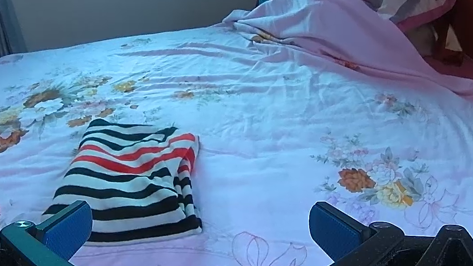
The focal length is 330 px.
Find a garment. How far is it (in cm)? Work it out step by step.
Position in the image: (131, 173)
Opposite edges: (61, 181), (191, 181)
Size in the image = 191 - 61 = 130 px
True size ≈ 19.8 cm
Depth = focal length * true size / size in the image = 330 * 19.8 / 130 = 50.3 cm
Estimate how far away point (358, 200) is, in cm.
45.9
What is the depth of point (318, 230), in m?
0.12
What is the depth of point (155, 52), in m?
1.16
